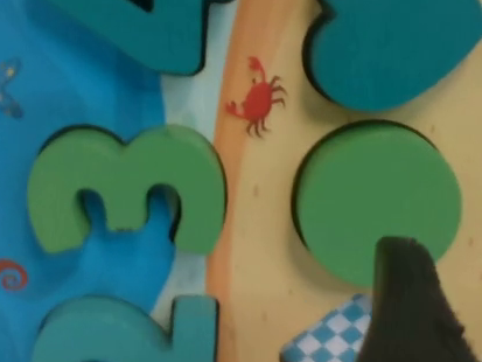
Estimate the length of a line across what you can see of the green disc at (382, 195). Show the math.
Physical span ≈ 3.3 cm
Edge pixels: (297, 229), (451, 169)
Apparent span = √((451 − 297)² + (229 − 169)²) = 165 px
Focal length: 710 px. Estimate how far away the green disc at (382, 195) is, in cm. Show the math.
Distance from the camera = focal length × physical span / apparent span = 710 × 3.3 / 165 = 14.2 cm
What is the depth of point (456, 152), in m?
0.148
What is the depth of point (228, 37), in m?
0.138
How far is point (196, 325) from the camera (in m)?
0.147
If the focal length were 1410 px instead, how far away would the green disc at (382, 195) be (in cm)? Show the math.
Distance from the camera = focal length × physical span / apparent span = 1410 × 3.3 / 165 = 28.2 cm
